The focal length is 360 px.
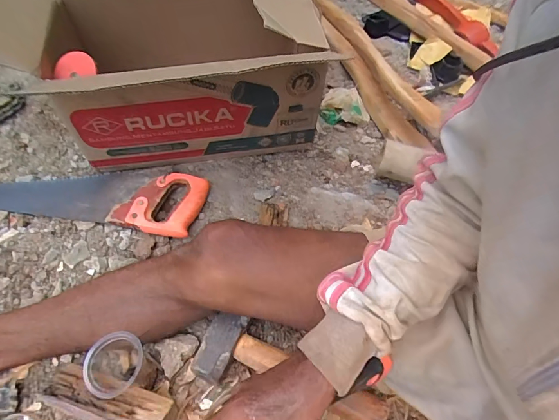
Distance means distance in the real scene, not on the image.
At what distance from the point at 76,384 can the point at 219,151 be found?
41.8 centimetres

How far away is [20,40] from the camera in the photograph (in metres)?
0.45

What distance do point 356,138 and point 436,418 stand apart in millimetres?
505

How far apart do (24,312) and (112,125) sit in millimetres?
291

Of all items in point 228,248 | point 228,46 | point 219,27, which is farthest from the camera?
point 228,46

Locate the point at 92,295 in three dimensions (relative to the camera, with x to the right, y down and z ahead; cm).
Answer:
(-24.4, 11.1, 46.3)

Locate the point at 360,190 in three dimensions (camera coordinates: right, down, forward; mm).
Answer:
(150, -37, 691)

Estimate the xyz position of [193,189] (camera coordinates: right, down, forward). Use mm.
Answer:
(-145, -34, 602)

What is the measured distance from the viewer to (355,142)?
0.76m

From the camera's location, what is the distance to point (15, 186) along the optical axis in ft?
2.01

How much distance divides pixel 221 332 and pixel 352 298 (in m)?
0.21

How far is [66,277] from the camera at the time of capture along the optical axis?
1.798ft

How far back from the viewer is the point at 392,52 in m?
0.97

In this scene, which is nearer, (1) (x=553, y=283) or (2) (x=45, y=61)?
(1) (x=553, y=283)

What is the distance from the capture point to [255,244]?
1.433ft

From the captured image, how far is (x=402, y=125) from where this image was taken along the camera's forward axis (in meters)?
0.74

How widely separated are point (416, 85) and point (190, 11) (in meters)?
0.56

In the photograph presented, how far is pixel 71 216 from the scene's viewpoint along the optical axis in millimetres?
600

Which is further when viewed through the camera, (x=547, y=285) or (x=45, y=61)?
(x=45, y=61)

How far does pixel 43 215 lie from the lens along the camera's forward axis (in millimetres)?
600

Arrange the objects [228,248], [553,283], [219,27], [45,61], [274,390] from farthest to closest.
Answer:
[219,27]
[45,61]
[228,248]
[274,390]
[553,283]

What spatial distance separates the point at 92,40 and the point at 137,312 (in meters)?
0.48
